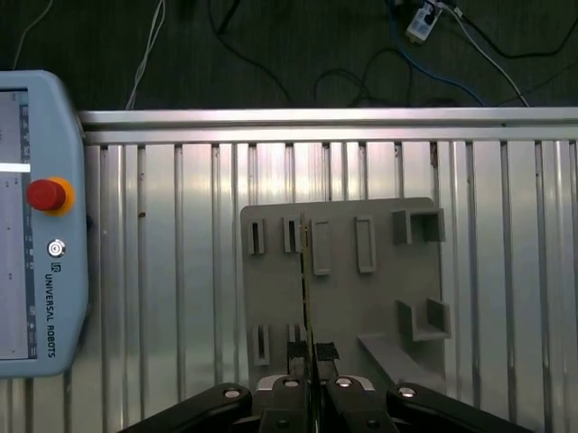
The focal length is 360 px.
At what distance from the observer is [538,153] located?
1.313 ft

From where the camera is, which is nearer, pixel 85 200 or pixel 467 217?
pixel 85 200

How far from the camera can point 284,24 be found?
1254mm

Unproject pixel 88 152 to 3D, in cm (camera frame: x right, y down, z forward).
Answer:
(-21.2, -7.4, 37.9)

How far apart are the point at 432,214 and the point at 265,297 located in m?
0.19

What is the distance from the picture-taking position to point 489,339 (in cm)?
38.7

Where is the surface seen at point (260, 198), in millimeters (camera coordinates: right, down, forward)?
(-29, -26, 384)

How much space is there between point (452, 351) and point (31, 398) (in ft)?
1.49

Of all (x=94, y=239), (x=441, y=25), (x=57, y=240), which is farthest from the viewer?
(x=441, y=25)

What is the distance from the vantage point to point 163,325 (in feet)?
1.24

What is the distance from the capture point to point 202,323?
37.9 cm

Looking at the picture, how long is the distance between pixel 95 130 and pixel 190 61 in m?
0.98

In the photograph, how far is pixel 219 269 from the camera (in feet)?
1.26

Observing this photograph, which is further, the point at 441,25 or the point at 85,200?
the point at 441,25

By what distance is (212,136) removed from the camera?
1.262ft

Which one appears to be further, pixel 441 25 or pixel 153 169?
pixel 441 25

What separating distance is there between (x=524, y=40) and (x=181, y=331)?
61.02 inches

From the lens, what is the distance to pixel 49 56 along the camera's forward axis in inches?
48.62

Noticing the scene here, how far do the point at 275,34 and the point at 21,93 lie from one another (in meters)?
1.08

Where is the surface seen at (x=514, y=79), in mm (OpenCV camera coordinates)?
(825, -517, 1287)

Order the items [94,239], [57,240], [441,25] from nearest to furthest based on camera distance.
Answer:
[57,240] < [94,239] < [441,25]

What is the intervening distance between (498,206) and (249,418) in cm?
38.6

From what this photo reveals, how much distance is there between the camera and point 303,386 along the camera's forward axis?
108mm
